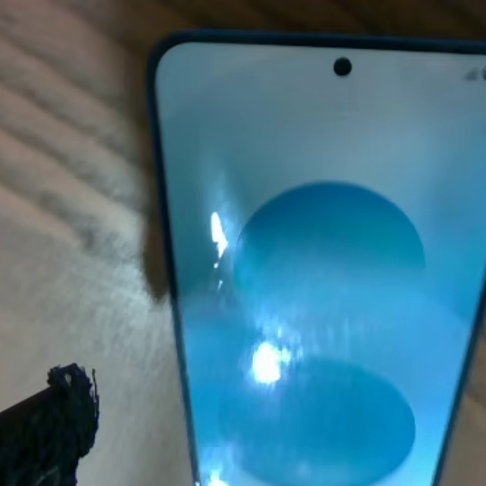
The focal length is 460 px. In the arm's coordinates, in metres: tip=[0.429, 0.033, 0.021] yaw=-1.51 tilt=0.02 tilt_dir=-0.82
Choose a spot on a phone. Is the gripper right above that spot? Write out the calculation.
Phone: pixel (341, 140)
Where the gripper would land: (301, 346)
Offset right in the picture ≈ 0.008 m
Offset up in the picture ≈ 0.053 m
Picture right, in the arm's axes = (cos(yaw), sin(yaw)) = (cos(-1.51), sin(-1.51)) = (0.061, -0.998)
Picture up, in the arm's axes = (-sin(yaw), cos(yaw)) = (0.998, 0.061)
Move = offset right * picture right + offset up * picture up = 0.008 * (0.061, -0.998) + 0.053 * (0.998, 0.061) = (0.053, -0.005) m
Goal = tip + move = (0.429, 0.033) + (0.053, -0.005) = (0.482, 0.028) m
Distance to move = sqrt(0.053^2 + (-0.005)^2) = 0.053 m
Lined up (within 0.02 m)? 0.053 >= 0.02, so no
